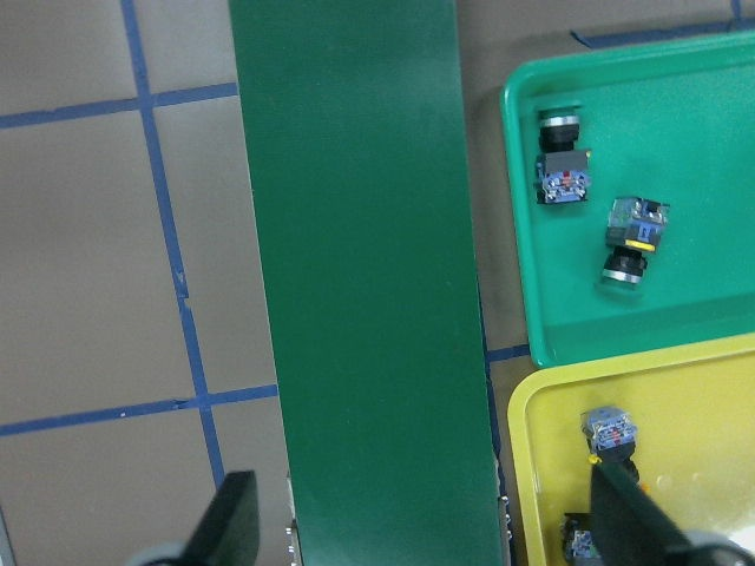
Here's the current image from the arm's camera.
What direction, left or right, puts the gripper in line with the yellow tray at pixel [688, 395]? right
Does aligning the hand with the green tray at pixel [667, 109] involve moving right? yes
by how far is the green tray at pixel [667, 109] above or below the gripper axis in the wrist cam image
Use cm. up by 16.7 centimeters
gripper pushed 20 centimeters where it points... still short of the yellow tray at pixel [688, 395]? yes
